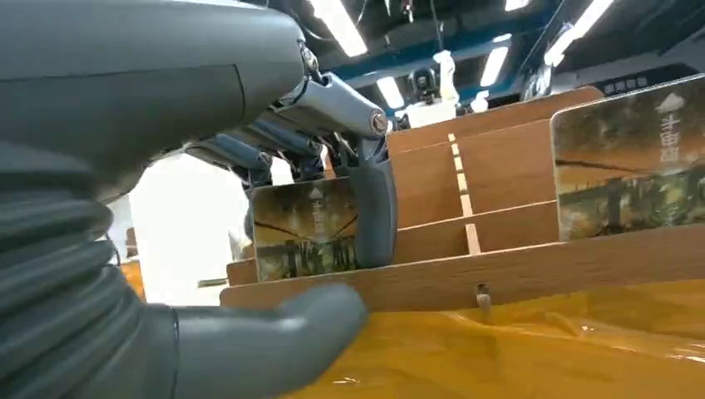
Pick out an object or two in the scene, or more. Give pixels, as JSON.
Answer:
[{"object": "card", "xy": [303, 229]}, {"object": "wooden wall", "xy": [515, 266]}]

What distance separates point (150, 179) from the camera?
23.50 inches

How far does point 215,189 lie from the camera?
743mm
